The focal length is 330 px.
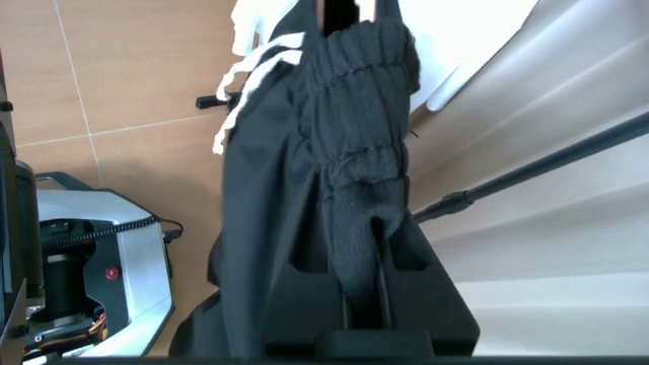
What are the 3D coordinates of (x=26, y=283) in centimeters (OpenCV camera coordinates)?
(-30.5, 10.5, 33.6)

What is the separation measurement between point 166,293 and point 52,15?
1.173 m

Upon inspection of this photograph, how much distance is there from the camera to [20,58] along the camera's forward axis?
113.4 centimetres

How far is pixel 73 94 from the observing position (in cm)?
115.7

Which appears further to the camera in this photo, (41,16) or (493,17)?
(41,16)

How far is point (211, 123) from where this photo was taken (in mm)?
1320

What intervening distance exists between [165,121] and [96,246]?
1.878 ft

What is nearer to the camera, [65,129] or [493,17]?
[493,17]

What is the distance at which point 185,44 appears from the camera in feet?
4.573

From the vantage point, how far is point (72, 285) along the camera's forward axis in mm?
836

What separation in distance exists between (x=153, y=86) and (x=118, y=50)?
0.202 meters

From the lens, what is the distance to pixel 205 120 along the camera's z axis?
131.1 cm

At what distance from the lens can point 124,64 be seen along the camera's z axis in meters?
1.263

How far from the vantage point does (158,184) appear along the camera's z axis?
1162 mm

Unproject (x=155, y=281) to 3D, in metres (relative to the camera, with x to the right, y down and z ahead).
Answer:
(-0.432, 0.258, 0.850)

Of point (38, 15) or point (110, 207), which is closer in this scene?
point (110, 207)

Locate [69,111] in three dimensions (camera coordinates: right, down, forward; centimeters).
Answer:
(-88.2, -25.4, 113.4)

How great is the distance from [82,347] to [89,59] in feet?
3.308

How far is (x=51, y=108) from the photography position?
1.114 m

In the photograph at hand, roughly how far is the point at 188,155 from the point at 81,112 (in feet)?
1.268

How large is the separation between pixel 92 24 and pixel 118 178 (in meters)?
0.659
